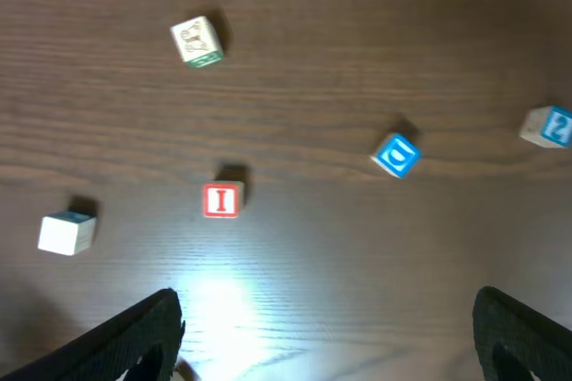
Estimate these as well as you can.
The red-edged block near 222,194 lies ahead of the gripper tips, along the gripper axis, by 203 millimeters.
The cube near 67,227 is positioned to the gripper's left.
Ignoring sideways offset, the cube near 67,227 is ahead of the fingertips along the gripper's axis by 189 millimeters.
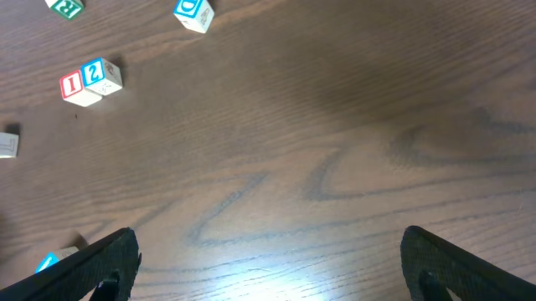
The block near 77,94 lies ahead of the gripper tips, along the gripper axis, by 244 millimeters.
The block near 77,94 is positioned to the gripper's left.
Ignoring sideways offset, the cube near 101,72 is ahead of the fingertips along the gripper's axis by 247 millimeters.
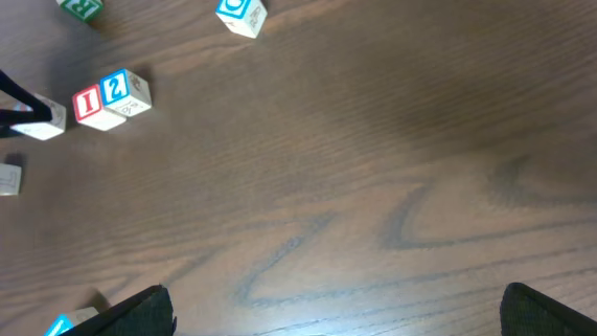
The block near 123,87 lies ahead of the gripper tips, along the gripper axis, by 246 millimeters.
The block near 123,87 is positioned to the gripper's left.
Ignoring sideways offset, the cube near 96,116 is ahead of the fingertips along the gripper's axis by 243 millimeters.
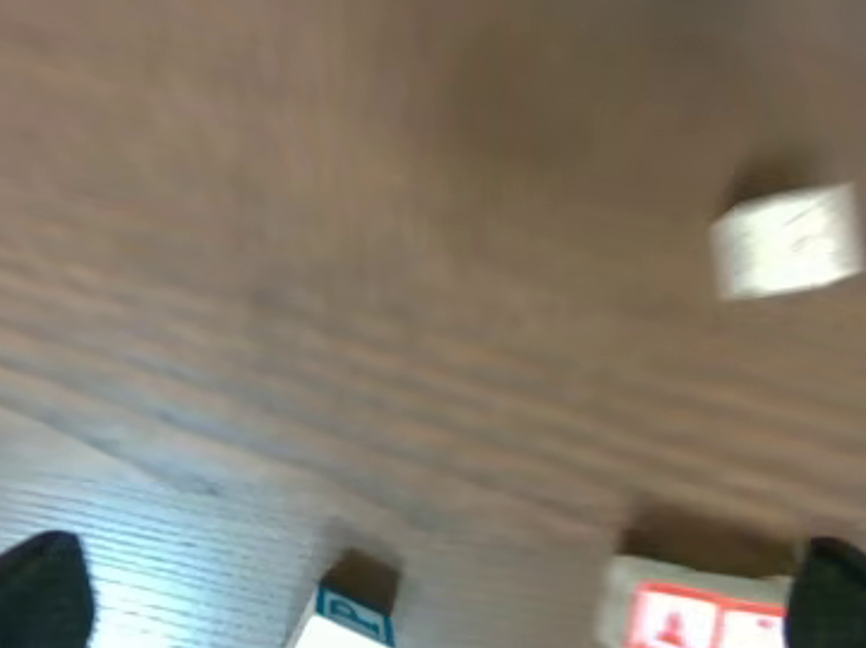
The red-edged block near 706,637 lies ahead of the gripper tips, along the gripper axis, by 116 millimeters.
The red-edged block near 706,637 is positioned to the gripper's right.
